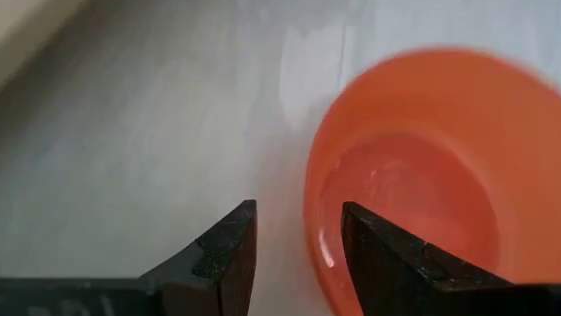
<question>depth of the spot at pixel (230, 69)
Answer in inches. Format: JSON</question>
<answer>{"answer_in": 6.0}</answer>
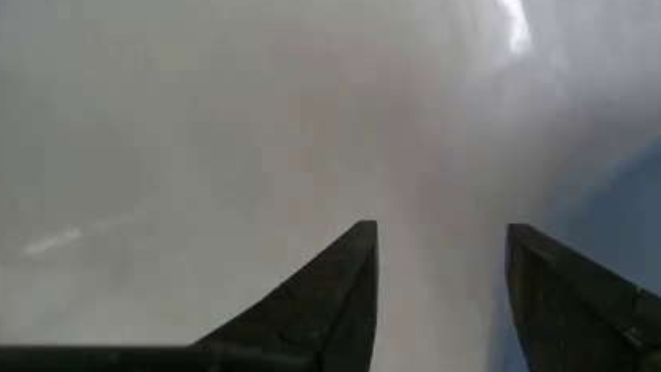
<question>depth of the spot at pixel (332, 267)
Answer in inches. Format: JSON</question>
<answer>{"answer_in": 3.3}</answer>
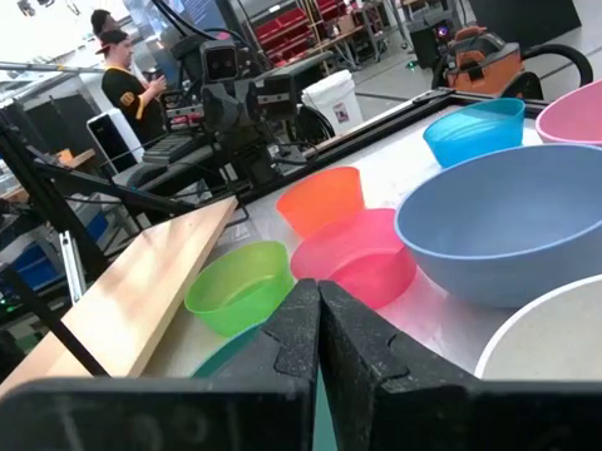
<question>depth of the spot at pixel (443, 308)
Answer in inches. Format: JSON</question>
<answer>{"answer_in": 12.9}</answer>
